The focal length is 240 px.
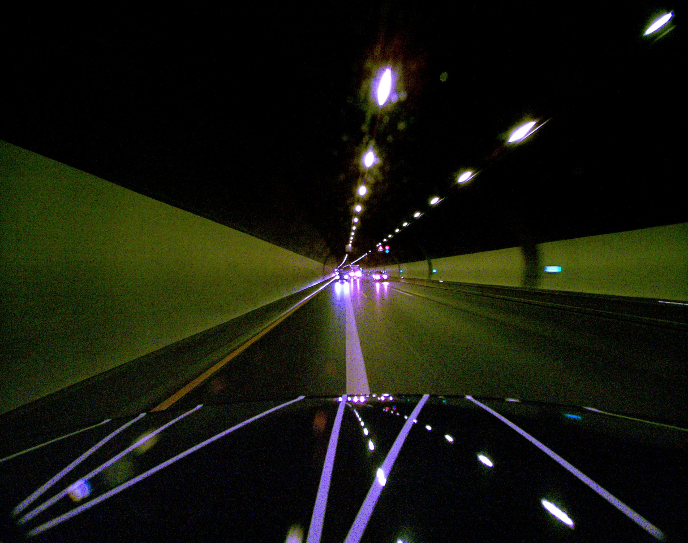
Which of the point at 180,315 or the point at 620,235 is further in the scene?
the point at 620,235

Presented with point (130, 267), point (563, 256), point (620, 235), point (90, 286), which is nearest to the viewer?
point (90, 286)

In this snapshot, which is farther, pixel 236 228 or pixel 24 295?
pixel 236 228

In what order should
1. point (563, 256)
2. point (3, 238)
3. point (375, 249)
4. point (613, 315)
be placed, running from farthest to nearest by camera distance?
1. point (375, 249)
2. point (563, 256)
3. point (613, 315)
4. point (3, 238)

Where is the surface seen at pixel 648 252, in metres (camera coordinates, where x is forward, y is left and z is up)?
(10.21, -12.82, 0.90)

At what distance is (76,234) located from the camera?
139 inches

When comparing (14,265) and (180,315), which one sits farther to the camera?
(180,315)

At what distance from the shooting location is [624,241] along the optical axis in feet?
36.1

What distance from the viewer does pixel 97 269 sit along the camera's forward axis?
3.85 metres

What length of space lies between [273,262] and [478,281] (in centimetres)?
1955

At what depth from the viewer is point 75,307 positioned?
11.5 ft

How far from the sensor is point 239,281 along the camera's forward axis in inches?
350

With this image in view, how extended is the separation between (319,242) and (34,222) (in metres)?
23.1

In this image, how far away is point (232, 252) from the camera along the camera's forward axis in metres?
8.31

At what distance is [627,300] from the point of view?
1087 centimetres

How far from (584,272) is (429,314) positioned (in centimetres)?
1071

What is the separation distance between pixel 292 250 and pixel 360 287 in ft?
31.8

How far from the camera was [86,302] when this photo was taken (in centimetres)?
368

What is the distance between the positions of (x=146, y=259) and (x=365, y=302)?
959 centimetres

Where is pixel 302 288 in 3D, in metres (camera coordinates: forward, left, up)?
(20.66, 3.62, -1.21)

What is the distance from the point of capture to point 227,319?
744cm

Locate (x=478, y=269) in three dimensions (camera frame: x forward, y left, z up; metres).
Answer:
(23.40, -12.94, 0.43)

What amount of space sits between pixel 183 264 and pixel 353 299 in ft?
31.9
